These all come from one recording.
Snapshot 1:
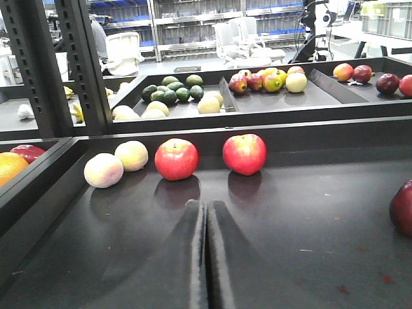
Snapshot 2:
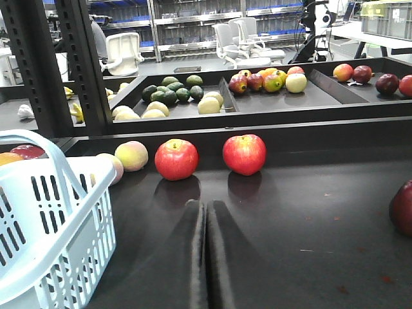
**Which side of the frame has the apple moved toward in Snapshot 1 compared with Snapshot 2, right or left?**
right

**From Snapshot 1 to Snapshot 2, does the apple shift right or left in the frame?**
left

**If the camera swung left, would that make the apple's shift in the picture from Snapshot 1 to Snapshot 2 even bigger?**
no

